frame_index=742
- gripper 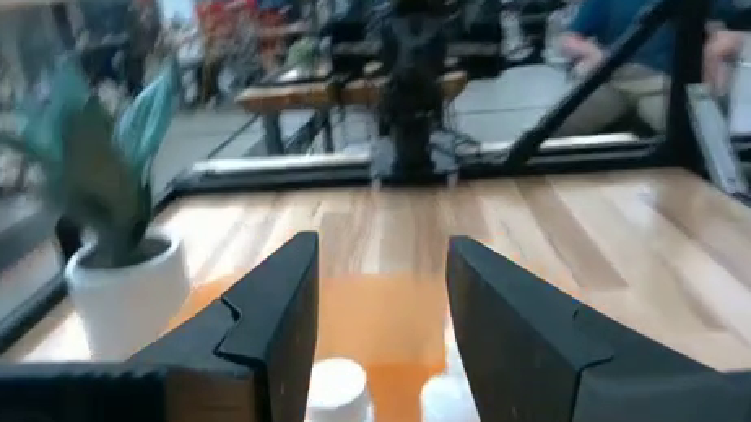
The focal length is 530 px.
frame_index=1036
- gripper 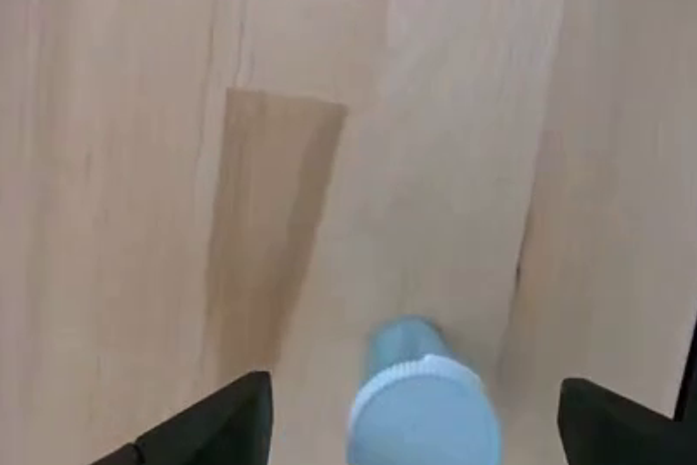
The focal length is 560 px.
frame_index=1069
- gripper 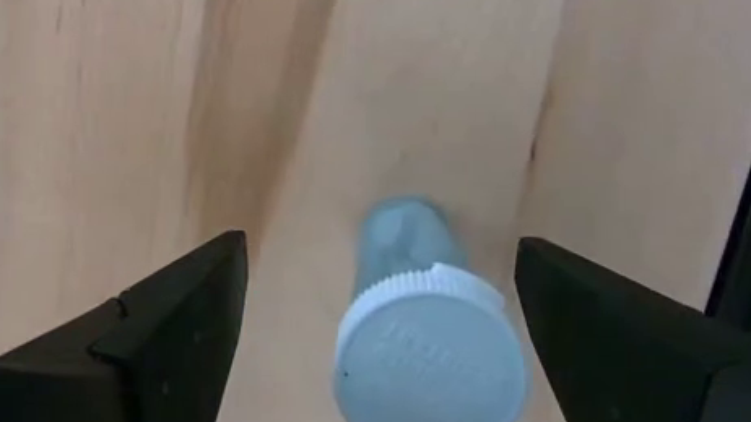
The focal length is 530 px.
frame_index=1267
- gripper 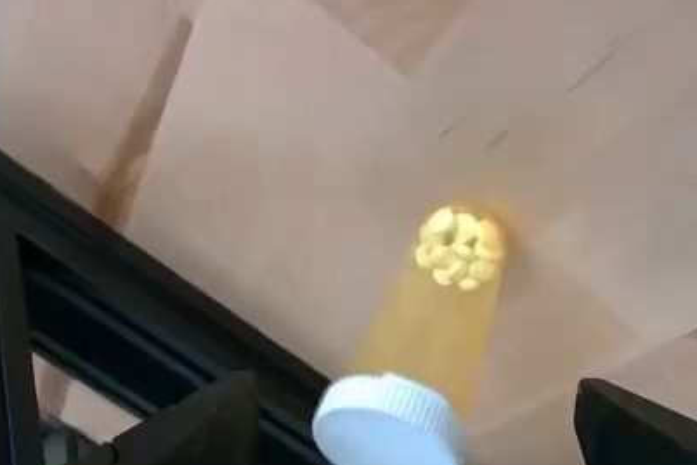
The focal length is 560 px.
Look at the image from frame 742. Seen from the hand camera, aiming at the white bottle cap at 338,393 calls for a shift down.
